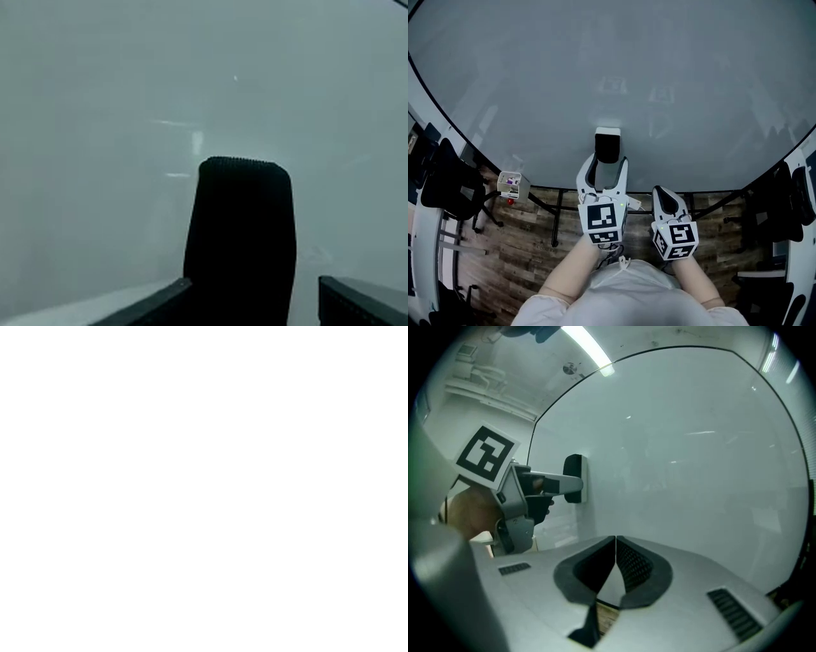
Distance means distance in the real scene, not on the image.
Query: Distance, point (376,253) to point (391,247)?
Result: 1.9 centimeters
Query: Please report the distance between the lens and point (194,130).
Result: 14.8 centimeters
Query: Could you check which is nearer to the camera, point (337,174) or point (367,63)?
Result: point (337,174)
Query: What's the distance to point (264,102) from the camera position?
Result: 15.8 centimeters
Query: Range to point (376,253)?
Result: 11.9 centimeters
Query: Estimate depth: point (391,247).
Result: 12.0 centimeters
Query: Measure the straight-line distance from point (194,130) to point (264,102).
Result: 5.9 centimeters
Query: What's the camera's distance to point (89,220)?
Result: 12.7 centimeters
